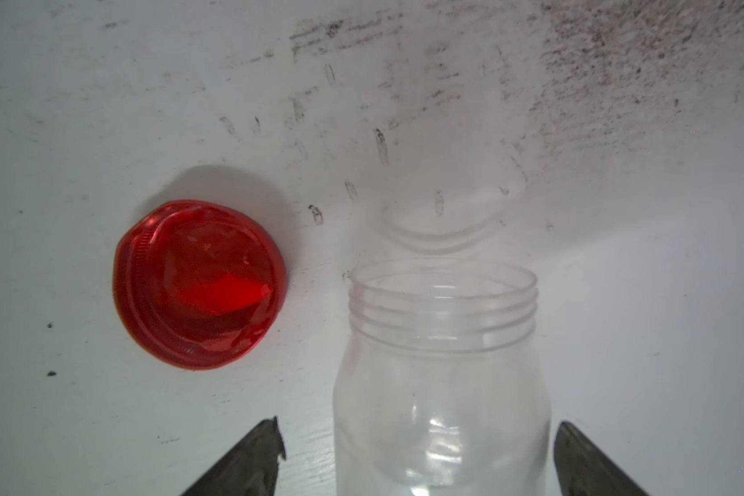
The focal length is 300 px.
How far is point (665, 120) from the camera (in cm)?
13.4
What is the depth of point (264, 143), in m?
0.125
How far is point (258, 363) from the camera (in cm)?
14.1
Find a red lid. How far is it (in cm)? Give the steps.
Position in the image: (200, 270)
Opposite edges: (133, 336), (263, 229)
Apparent size = sqrt((263 - 133)**2 + (336 - 229)**2) = 168 px
True size ~ 6.6 cm
Distance = focal length * true size / apparent size = 300 * 6.6 / 168 = 11.8 cm
